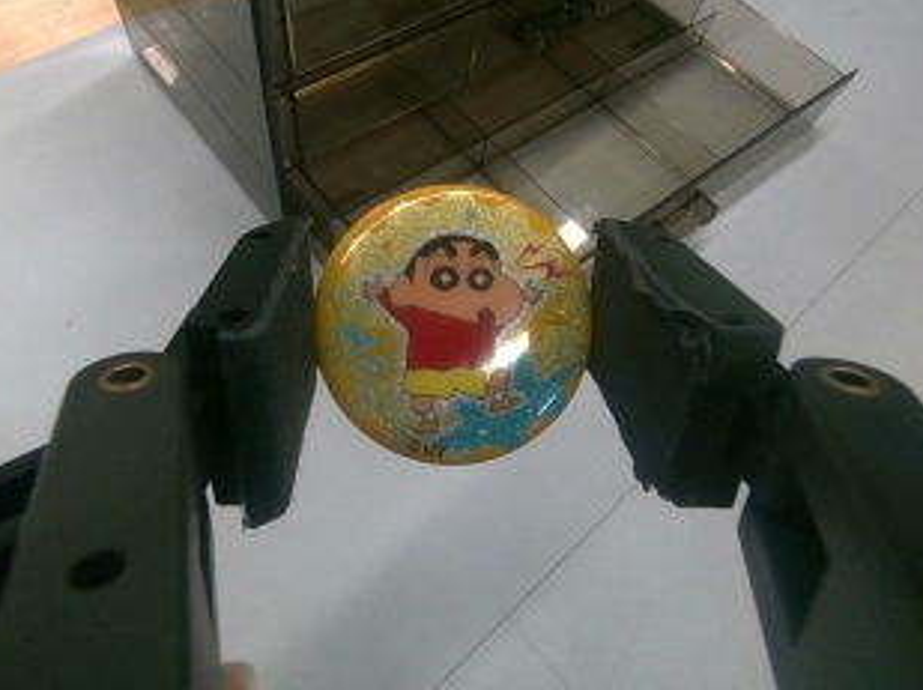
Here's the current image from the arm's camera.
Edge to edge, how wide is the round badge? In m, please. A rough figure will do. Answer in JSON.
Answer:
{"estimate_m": 0.05}
